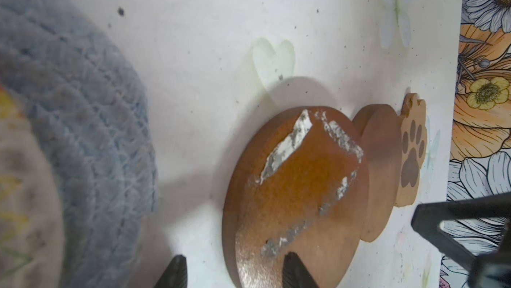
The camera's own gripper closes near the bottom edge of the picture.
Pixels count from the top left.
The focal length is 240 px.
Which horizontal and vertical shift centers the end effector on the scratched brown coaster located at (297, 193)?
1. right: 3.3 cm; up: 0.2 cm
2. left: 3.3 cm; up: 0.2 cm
1.

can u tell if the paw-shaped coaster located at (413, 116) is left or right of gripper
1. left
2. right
2.

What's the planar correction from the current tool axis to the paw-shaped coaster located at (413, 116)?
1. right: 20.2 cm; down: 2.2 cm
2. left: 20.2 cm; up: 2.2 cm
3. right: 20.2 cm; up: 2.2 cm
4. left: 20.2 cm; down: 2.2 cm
1.

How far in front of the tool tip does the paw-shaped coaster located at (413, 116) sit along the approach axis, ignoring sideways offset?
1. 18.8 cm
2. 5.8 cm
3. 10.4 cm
1.

